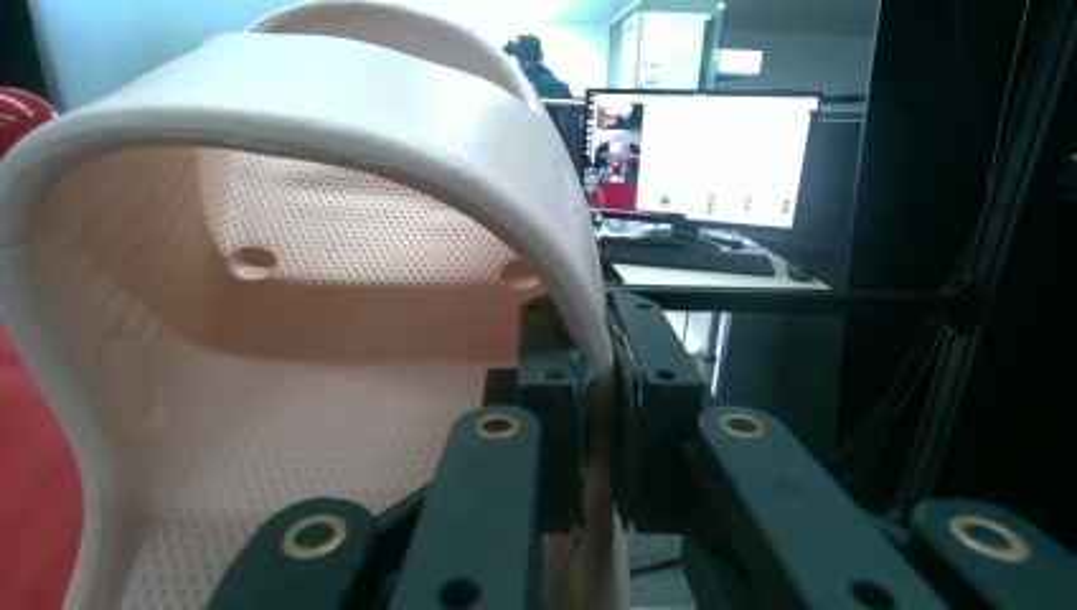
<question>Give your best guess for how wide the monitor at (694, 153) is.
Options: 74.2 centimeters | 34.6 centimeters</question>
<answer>34.6 centimeters</answer>
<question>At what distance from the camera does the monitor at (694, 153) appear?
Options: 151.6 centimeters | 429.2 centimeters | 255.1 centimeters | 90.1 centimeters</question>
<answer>151.6 centimeters</answer>
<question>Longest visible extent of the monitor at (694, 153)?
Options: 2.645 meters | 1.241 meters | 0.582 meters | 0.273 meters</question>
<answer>0.582 meters</answer>
